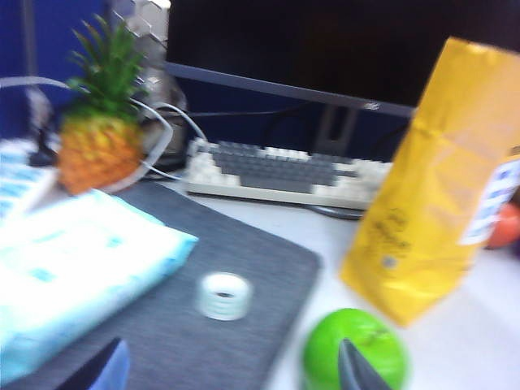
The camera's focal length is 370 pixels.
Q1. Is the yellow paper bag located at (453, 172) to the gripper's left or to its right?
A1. right

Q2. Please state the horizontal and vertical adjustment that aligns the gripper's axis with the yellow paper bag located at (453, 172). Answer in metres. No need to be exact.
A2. right: 0.17 metres, then down: 0.06 metres

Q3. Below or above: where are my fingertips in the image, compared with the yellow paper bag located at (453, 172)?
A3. below

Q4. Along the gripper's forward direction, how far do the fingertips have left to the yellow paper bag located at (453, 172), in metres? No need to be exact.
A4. 0.23 metres

